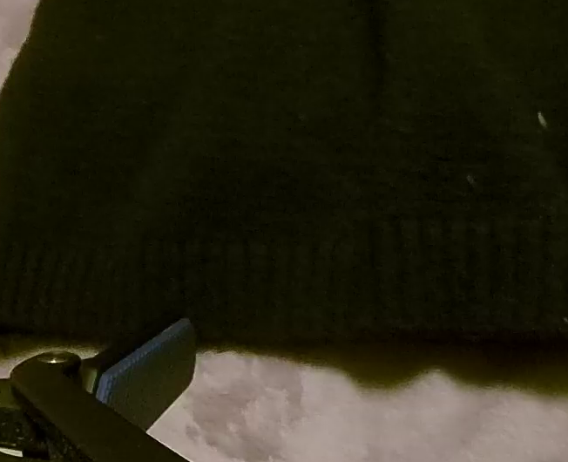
(1) In three-dimensional space, how far apart are pixel (509, 201) and pixel (343, 429)?
1) 0.09 m 2) 0.02 m 3) 0.01 m 4) 0.05 m
Solution: 1) 0.09 m
(2) At what distance from the camera does pixel (409, 389) appear?
1) 0.22 m 2) 0.40 m
Solution: 1) 0.22 m
(3) Do you think pixel (232, 368) or pixel (509, 201) is closer to the camera?
1) pixel (509, 201) 2) pixel (232, 368)
Solution: 1) pixel (509, 201)
(4) I want to know how far pixel (226, 247) is from the camera.
1) 0.96 m 2) 0.24 m 3) 0.48 m
Solution: 2) 0.24 m
